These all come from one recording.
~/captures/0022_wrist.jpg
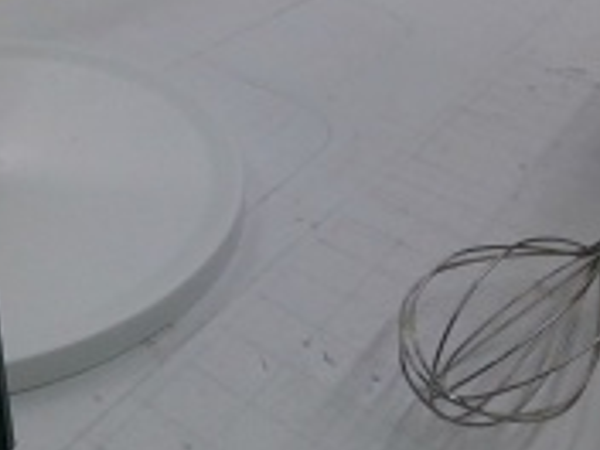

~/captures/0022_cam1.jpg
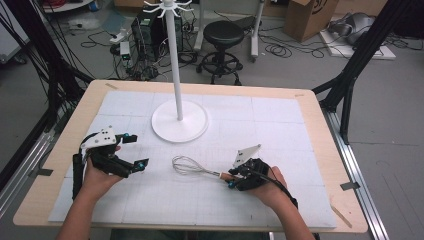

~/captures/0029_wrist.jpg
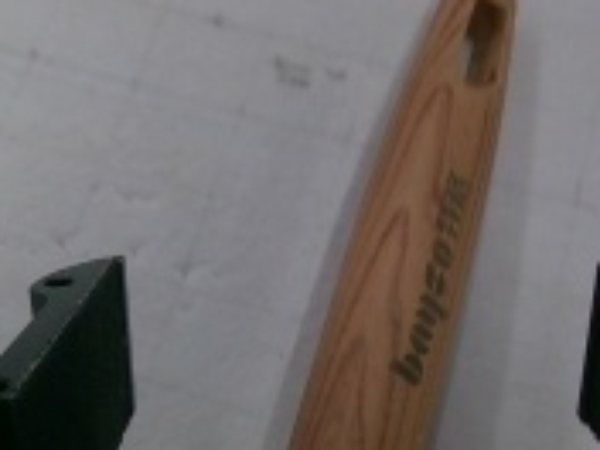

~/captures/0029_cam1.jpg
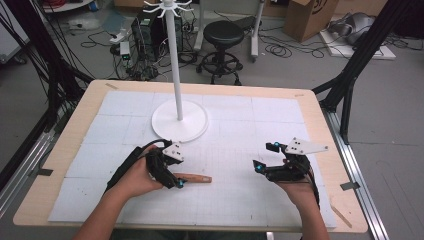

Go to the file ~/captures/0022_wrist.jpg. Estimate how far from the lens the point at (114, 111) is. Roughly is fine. 32 centimeters
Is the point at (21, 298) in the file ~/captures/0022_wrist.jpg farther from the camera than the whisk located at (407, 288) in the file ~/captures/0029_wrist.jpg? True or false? true
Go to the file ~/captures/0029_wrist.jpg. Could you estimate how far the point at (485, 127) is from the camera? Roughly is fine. 14 centimeters
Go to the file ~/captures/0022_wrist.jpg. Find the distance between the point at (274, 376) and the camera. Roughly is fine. 23 centimeters
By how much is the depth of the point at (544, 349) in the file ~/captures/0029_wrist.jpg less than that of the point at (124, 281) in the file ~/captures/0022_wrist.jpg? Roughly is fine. 10 centimeters
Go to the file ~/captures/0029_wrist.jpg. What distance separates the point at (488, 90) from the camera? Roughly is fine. 14 centimeters
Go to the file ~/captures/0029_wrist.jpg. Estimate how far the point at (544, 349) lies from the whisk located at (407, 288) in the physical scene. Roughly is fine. 4 centimeters
